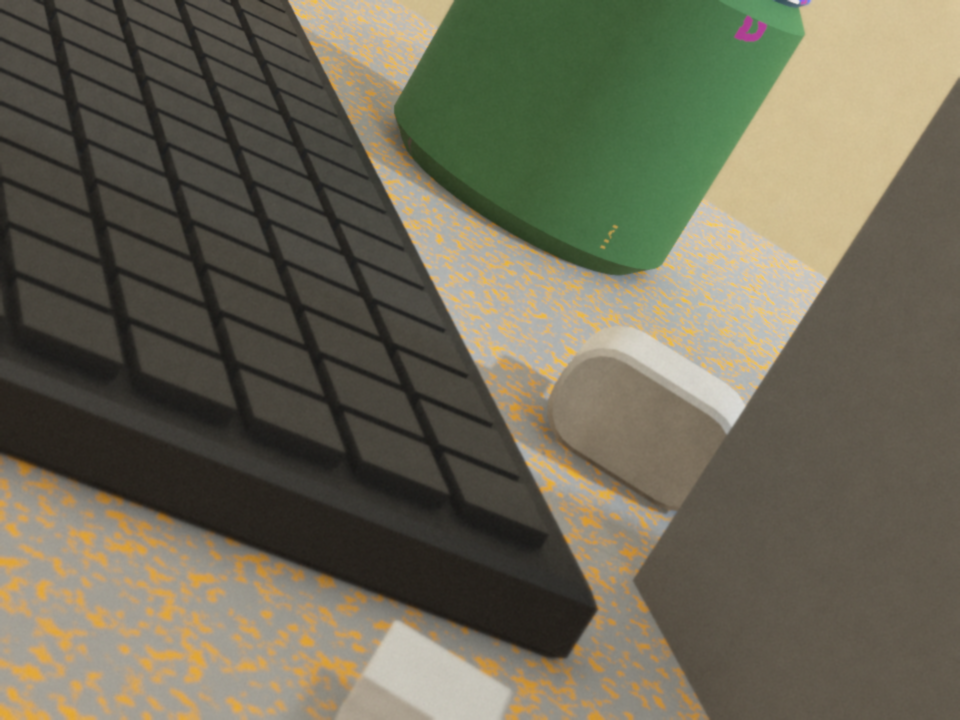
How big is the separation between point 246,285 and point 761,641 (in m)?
0.107

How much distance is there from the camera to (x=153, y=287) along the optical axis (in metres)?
0.381

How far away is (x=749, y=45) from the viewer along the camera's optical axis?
0.585 metres

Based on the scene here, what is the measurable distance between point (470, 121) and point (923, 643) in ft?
0.898

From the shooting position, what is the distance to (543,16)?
1.908 feet

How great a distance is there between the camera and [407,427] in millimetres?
383

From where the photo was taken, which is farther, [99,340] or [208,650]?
[99,340]

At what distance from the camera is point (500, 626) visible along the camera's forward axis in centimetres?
36.9

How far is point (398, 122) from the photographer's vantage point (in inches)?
24.14

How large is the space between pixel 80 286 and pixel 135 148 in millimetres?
81

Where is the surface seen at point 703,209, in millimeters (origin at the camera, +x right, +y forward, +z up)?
(72, 755, 49)

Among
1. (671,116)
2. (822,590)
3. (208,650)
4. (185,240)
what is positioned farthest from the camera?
(671,116)

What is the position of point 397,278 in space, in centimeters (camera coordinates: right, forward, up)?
(-1.6, 45.5, 1.6)

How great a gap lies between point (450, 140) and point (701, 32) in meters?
0.070

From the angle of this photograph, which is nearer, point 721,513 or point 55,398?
point 55,398

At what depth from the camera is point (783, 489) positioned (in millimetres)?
395

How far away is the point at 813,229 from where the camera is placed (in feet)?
12.227

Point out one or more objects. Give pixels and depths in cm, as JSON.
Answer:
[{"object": "charger", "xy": [641, 413], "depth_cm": 46.6}]
